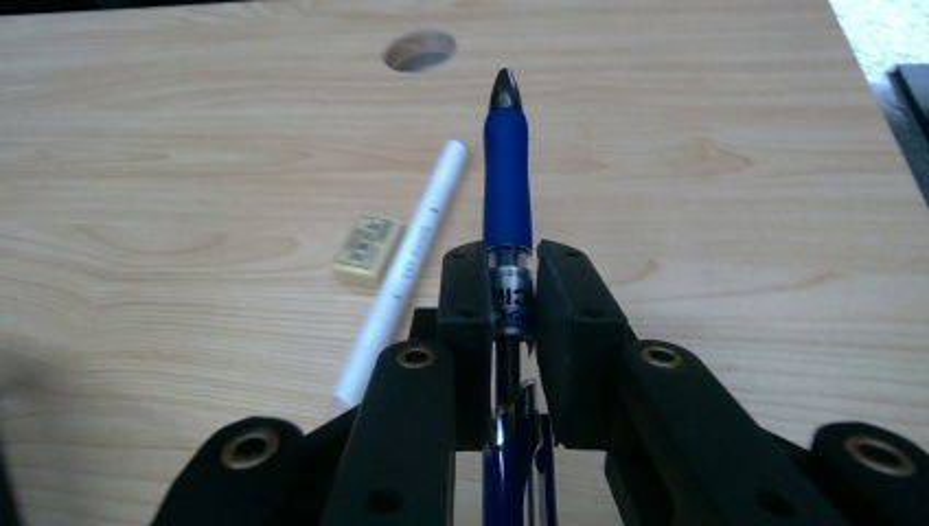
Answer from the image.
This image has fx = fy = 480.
[request] Checking: how far is the small cream eraser at [366, 250] from my camera right now, in mm?
[reply] 209
[request] Estimate the physical length of the small cream eraser at [366, 250] from the picture. I need it in mm.
[reply] 34
[request] depth from camera for the slim white pen at [388, 310]
I need it in mm.
[reply] 192
